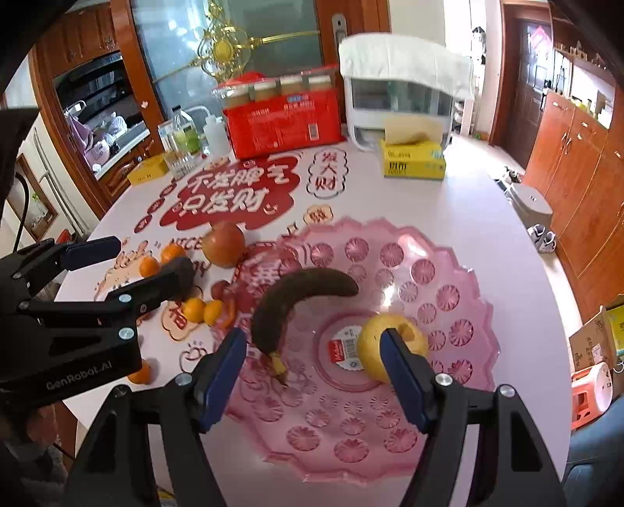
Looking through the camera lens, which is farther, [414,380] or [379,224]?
[379,224]

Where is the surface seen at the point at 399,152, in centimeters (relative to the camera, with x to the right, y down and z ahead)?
(17.3, -23.2, 41.2)

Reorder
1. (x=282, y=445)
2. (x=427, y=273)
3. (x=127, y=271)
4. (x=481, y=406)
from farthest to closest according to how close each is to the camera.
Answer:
(x=127, y=271), (x=427, y=273), (x=282, y=445), (x=481, y=406)

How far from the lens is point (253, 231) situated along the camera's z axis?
1.294 ft

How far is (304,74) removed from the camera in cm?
43.7

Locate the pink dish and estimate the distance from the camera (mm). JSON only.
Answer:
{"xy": [460, 351], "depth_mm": 194}

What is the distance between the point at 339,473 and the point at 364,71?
1.918 feet

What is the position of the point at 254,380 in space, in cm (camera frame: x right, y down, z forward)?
(-5.6, 10.6, 20.5)

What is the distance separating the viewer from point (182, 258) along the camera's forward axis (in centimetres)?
32.5

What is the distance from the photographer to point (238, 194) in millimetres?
472

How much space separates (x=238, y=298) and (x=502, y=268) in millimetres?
380

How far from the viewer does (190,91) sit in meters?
0.567

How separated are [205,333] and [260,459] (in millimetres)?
176

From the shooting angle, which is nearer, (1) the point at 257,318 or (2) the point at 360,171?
(1) the point at 257,318

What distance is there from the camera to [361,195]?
419mm

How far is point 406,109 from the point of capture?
1.360ft

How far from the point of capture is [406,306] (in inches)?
10.27

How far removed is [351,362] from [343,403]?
4.6cm
